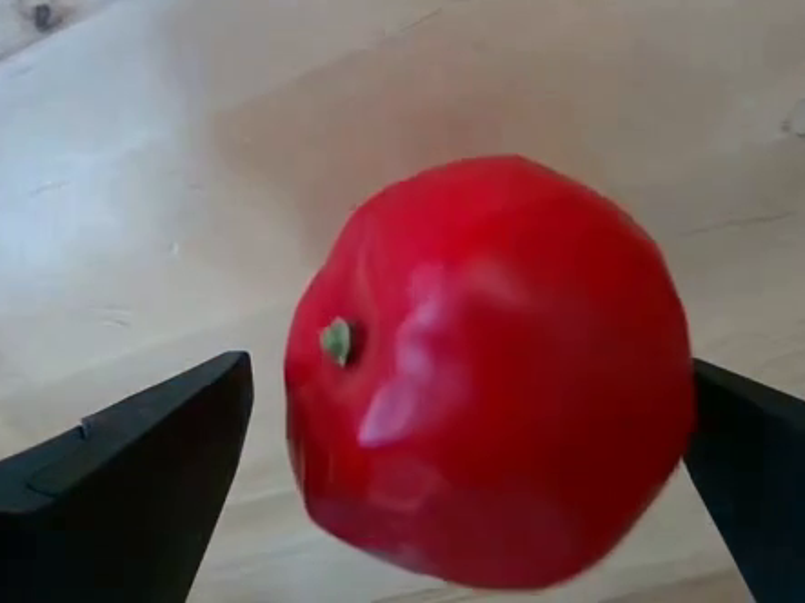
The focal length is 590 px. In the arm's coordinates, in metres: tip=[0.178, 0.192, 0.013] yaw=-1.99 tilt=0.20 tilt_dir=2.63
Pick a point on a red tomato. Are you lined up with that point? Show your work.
Red tomato: pixel (491, 371)
Where the gripper would land: (472, 384)
Gap right in the picture ~ -0.001 m
Gap up in the picture ~ 0.026 m
Picture right, in the arm's axes = (cos(yaw), sin(yaw)) = (cos(-1.99), sin(-1.99)) = (-0.407, -0.913)
Picture up, in the arm's axes = (-sin(yaw), cos(yaw)) = (0.913, -0.407)
Move = gap right * picture right + gap up * picture up = -0.001 * (-0.407, -0.913) + 0.026 * (0.913, -0.407) = (0.024, -0.010) m
Goal = tip + move = (0.178, 0.192) + (0.024, -0.010) = (0.202, 0.182) m
Length of the move = sqrt(0.024**2 + (-0.010)**2) = 0.026 m
Lined up (within 0.02 m)? 0.026 >= 0.02, so no
